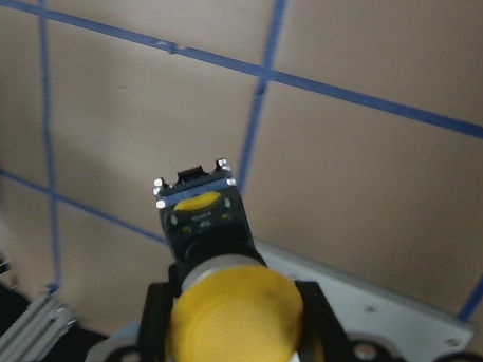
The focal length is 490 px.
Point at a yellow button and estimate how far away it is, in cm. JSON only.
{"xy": [235, 329], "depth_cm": 13.4}
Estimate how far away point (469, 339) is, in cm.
46.5
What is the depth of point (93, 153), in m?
0.58
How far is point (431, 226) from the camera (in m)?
0.44
